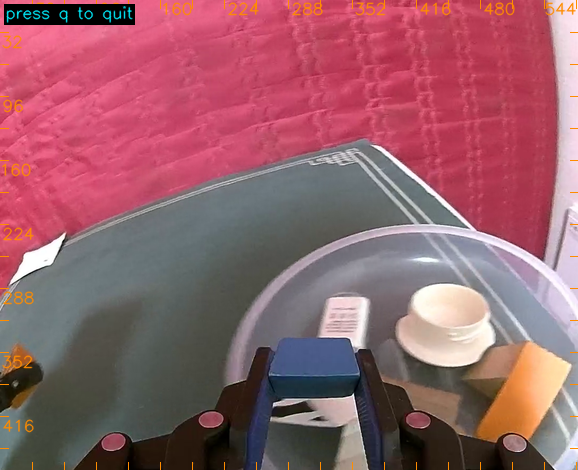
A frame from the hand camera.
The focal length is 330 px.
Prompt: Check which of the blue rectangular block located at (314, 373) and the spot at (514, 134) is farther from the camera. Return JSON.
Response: {"result": "spot at (514, 134)"}

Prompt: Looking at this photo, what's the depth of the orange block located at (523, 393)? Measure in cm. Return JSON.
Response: {"result_cm": 11.7}

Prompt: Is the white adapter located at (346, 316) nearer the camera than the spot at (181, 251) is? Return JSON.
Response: {"result": true}

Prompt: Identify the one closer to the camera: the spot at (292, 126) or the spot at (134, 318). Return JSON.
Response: {"result": "spot at (134, 318)"}

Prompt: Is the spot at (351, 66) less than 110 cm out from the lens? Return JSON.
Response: {"result": true}

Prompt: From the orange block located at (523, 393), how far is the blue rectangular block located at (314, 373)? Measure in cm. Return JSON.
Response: {"result_cm": 11.5}

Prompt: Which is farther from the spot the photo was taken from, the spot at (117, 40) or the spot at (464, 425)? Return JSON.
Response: {"result": "spot at (117, 40)"}

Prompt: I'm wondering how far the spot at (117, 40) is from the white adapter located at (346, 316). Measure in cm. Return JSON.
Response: {"result_cm": 58.6}

